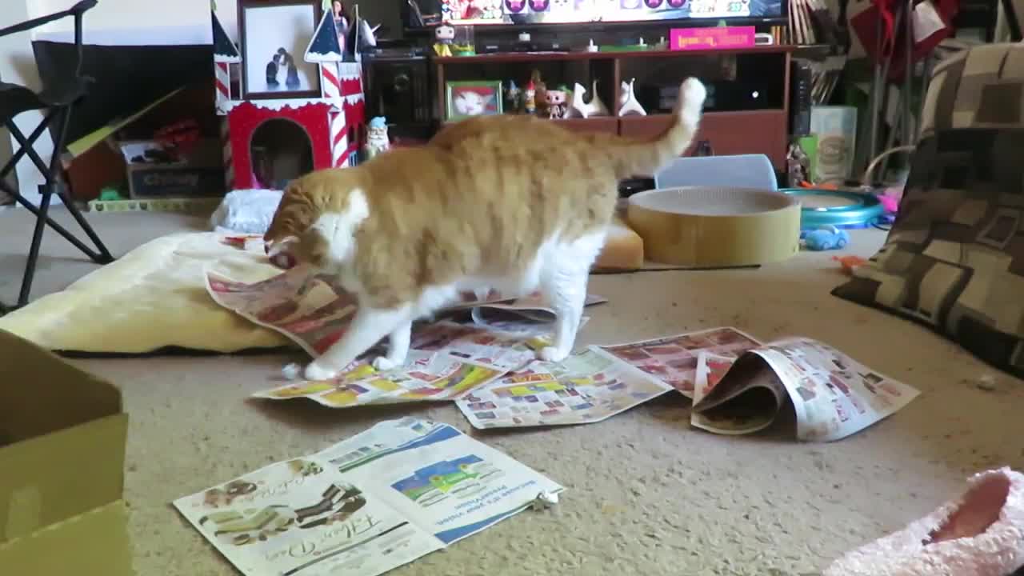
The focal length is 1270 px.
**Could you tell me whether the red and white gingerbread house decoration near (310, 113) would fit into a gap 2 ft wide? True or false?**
true

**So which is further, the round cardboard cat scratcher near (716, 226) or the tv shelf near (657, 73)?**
the tv shelf

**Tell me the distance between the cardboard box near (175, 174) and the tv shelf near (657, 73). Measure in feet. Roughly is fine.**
4 ft

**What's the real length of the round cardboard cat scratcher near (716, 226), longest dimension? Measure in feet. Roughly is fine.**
1 ft

